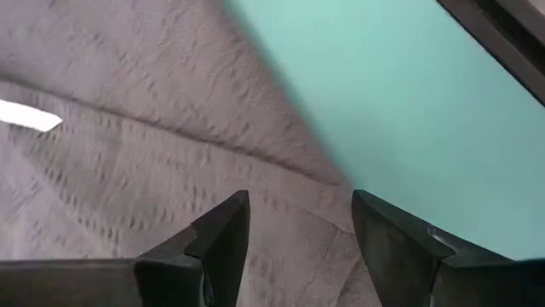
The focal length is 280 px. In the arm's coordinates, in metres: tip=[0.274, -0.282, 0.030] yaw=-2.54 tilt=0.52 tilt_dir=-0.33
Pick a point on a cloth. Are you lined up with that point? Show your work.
Cloth: at (180, 132)
Going straight down, the gripper lands at: (311, 199)
Error right in the picture: about -0.073 m
Error up in the picture: about 0.035 m
Picture right, in the arm's axes = (cos(yaw), sin(yaw)) = (cos(-2.54), sin(-2.54)) = (-0.824, -0.566)
Picture up, in the arm's axes = (-sin(yaw), cos(yaw)) = (0.566, -0.824)
Move = error right * picture right + error up * picture up = -0.073 * (-0.824, -0.566) + 0.035 * (0.566, -0.824) = (0.080, 0.012) m
New position = tip + move = (0.274, -0.282) + (0.080, 0.012) = (0.354, -0.270) m
Length of the move = sqrt(0.080^2 + 0.012^2) = 0.081 m
Lined up (within 0.02 m)? 0.081 >= 0.02, so no
